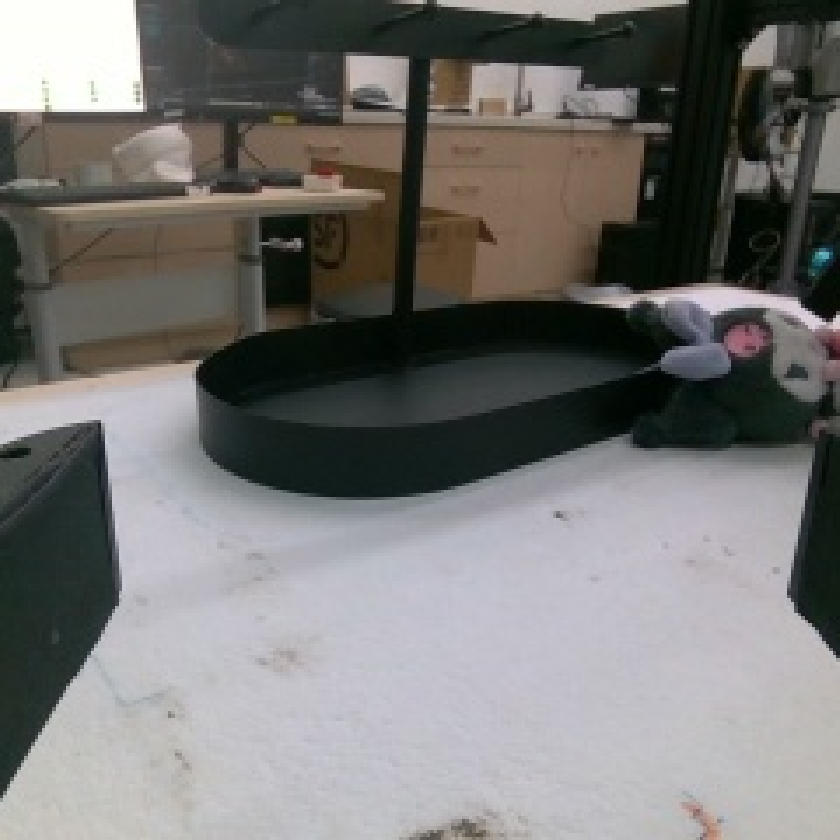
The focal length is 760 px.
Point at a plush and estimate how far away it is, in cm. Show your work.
Position in the image: (782, 376)
Edges: (780, 313), (780, 442)
Size in pixels = 442 − 313 = 129 px
True size ≈ 6.1 cm
Distance from the camera = focal length × true size / size in pixels = 760 × 6.1 / 129 = 35.9 cm
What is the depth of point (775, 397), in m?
0.344
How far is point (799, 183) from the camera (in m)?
3.371
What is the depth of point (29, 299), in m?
1.730
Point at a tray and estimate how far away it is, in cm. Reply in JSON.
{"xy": [407, 404], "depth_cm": 40.1}
